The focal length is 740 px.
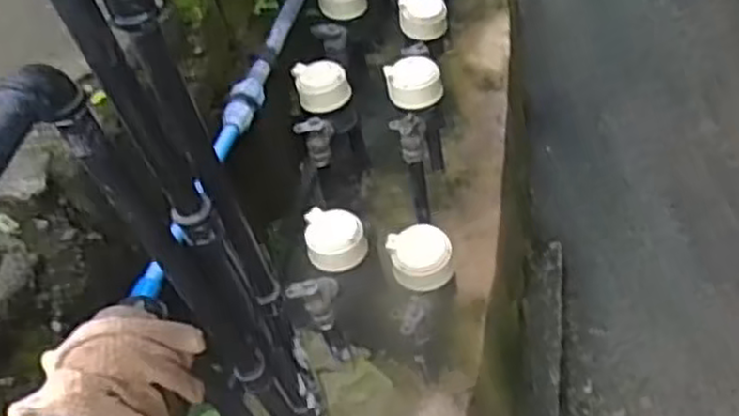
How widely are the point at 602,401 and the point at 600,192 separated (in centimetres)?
51.1

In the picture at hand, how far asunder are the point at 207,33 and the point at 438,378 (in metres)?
0.61

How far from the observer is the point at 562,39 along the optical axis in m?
2.19

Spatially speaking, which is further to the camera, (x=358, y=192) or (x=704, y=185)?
(x=704, y=185)

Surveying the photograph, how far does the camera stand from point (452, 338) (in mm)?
1169

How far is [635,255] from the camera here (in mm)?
1672

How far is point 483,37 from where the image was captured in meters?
1.77

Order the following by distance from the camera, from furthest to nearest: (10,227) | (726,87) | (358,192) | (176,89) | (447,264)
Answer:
(726,87), (358,192), (447,264), (10,227), (176,89)

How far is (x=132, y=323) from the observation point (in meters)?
0.65

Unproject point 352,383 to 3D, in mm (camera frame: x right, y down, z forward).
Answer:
(-26, 277, 1176)

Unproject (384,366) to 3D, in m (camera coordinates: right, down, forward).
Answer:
(0.025, 0.253, 1.185)

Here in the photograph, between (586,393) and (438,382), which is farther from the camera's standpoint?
(586,393)

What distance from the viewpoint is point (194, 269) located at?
739 mm

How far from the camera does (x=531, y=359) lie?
55.92 inches

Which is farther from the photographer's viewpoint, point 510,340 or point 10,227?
point 510,340

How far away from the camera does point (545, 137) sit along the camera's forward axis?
1.93m

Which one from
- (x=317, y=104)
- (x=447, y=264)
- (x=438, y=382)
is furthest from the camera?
(x=317, y=104)

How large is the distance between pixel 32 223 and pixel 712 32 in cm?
200.0

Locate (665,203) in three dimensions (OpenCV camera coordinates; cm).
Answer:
(73.2, -1.2, 178.2)

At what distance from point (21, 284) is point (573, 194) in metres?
1.27

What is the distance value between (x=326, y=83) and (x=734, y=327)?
1.00 metres

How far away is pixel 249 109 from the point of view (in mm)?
1127

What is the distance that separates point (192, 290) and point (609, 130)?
1476 millimetres
